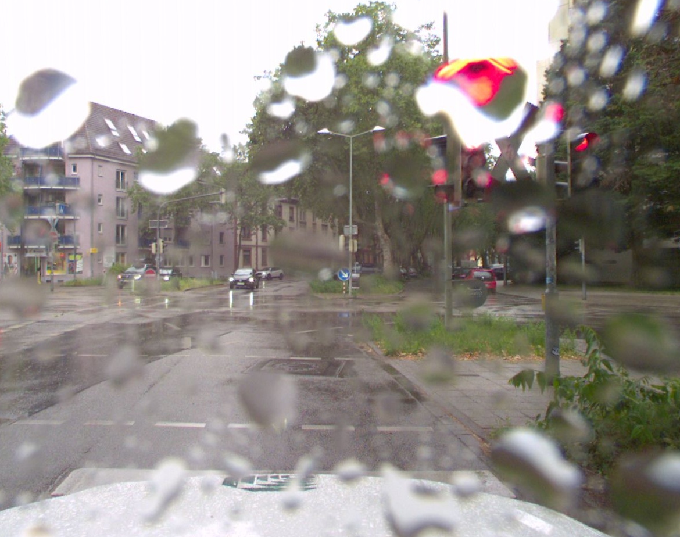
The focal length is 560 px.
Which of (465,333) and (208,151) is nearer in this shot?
(465,333)

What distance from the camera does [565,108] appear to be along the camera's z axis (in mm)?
7200

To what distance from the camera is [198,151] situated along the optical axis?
5436 centimetres

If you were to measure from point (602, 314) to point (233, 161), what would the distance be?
60.7 meters

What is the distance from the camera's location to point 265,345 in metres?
10.1

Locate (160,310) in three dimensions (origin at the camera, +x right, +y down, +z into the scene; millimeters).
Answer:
(-9774, 2181, 29082)

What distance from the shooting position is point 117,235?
5340cm

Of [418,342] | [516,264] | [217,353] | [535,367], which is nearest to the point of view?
[535,367]

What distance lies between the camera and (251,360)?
8.63 meters

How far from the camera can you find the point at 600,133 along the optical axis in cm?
718

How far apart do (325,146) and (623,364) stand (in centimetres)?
3116

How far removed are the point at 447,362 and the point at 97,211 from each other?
4977 centimetres

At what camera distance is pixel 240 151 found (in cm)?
6398

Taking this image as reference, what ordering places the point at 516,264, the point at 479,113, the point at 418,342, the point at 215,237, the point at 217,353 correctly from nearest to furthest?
the point at 479,113, the point at 217,353, the point at 418,342, the point at 516,264, the point at 215,237

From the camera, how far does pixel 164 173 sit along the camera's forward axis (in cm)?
5973

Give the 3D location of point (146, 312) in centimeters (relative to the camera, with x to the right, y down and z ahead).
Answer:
(-1053, 233, 2894)

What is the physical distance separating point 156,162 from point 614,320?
2055 inches

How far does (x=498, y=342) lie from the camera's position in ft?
33.1

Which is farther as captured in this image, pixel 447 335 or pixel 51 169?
pixel 51 169

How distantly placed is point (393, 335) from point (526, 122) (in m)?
4.85

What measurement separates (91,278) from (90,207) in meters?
10.2

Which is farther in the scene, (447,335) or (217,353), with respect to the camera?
(447,335)

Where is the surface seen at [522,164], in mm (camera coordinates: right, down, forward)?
(2192, -1288, 7423)
